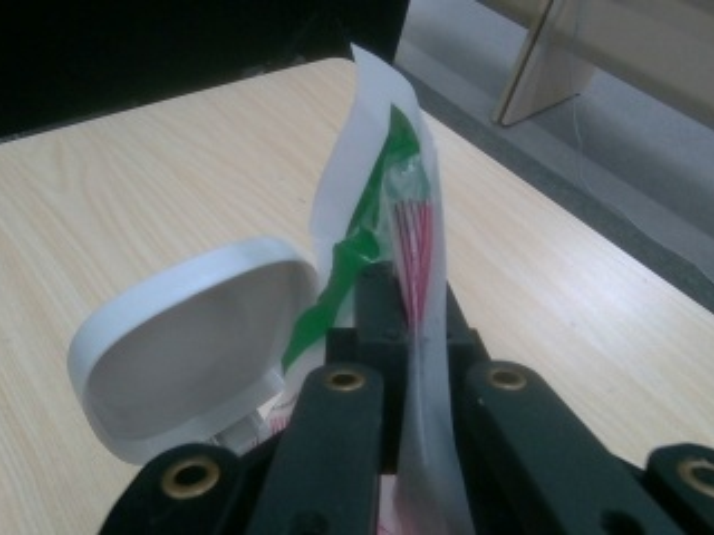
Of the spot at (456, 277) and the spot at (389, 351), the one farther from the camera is the spot at (456, 277).
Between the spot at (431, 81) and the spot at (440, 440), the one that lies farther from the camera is the spot at (431, 81).
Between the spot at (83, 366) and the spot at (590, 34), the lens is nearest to the spot at (83, 366).
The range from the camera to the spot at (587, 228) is 450 mm.
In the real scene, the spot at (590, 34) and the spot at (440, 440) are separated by 1762 mm, point to point.
